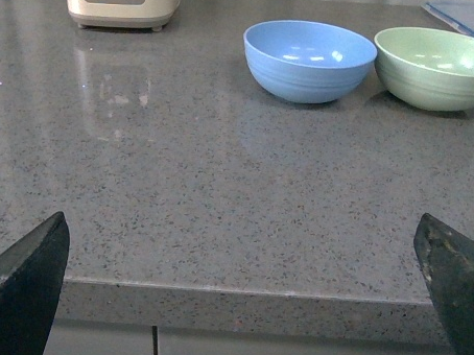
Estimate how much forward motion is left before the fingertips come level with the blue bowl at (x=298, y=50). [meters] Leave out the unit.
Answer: 0.387
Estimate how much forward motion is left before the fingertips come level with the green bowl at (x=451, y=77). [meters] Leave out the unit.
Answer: 0.269
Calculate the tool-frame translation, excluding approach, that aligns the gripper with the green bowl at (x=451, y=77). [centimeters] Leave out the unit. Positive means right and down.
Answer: [21.6, 6.6]
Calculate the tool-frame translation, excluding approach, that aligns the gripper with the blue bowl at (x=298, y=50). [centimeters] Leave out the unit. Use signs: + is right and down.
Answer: [10.5, 7.9]
